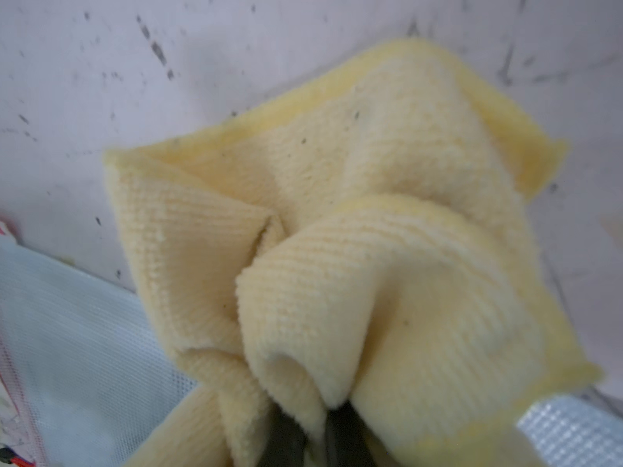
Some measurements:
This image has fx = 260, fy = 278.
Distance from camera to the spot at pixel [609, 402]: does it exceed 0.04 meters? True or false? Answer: True.
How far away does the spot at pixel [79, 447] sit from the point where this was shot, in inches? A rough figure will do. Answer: 9 inches.
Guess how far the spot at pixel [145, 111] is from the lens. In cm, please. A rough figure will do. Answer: 9 centimeters.
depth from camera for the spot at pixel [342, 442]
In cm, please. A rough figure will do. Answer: 6 centimeters.
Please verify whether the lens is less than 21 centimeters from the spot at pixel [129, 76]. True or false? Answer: True.
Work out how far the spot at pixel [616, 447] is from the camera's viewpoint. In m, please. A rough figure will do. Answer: 0.08 meters.
